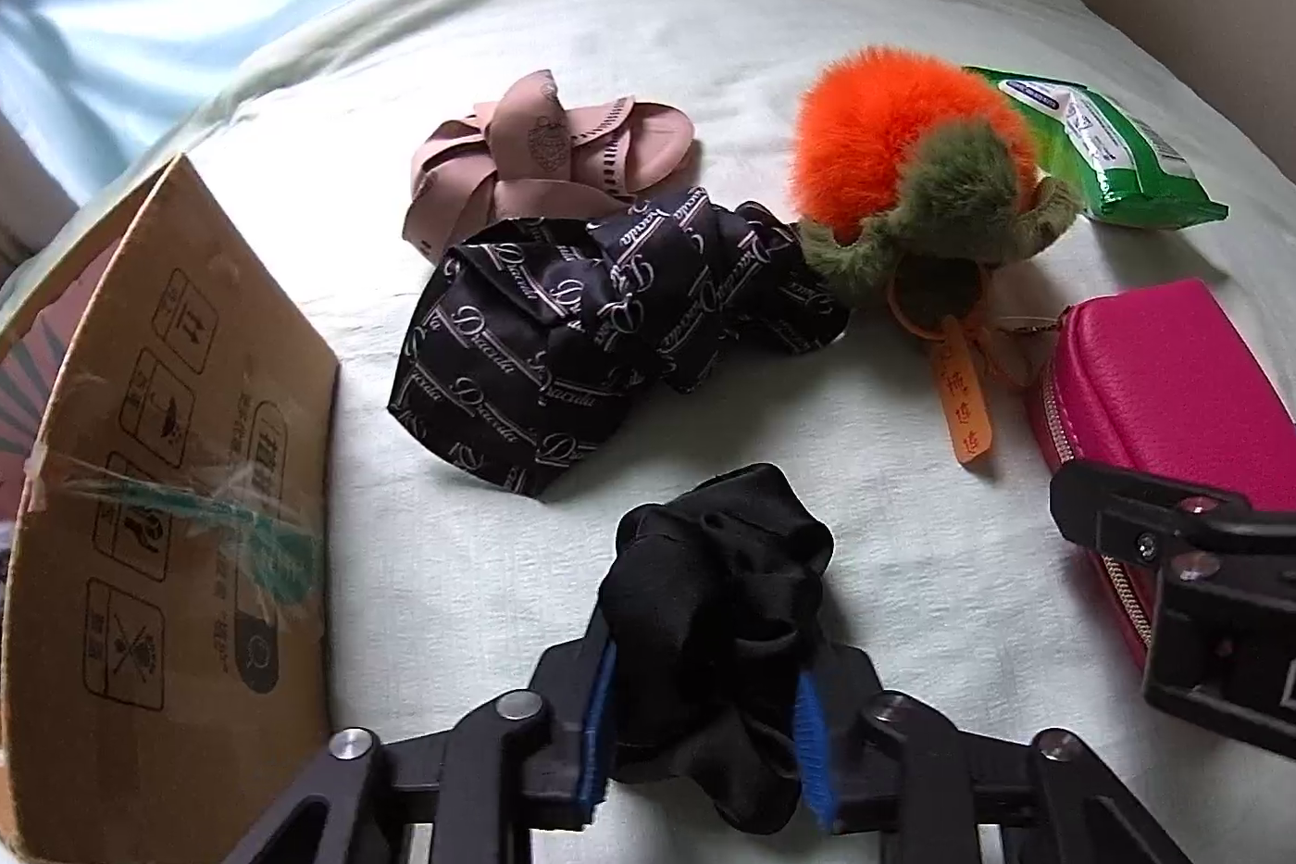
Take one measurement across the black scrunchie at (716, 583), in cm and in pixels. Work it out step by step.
Physical size: about 3.7 cm
Edge pixels: (603, 625), (813, 656)
Apparent size = sqrt((813 - 603)^2 + (656 - 625)^2) = 212 px
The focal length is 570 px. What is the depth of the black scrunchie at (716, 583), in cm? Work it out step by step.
Distance from the camera = focal length * physical size / apparent size = 570 * 3.7 / 212 = 9.9 cm
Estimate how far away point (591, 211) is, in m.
0.17
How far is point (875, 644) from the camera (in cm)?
11.3
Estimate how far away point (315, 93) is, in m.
0.30
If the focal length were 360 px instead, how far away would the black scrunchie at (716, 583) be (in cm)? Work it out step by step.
Distance from the camera = focal length * physical size / apparent size = 360 * 3.7 / 212 = 6.3 cm
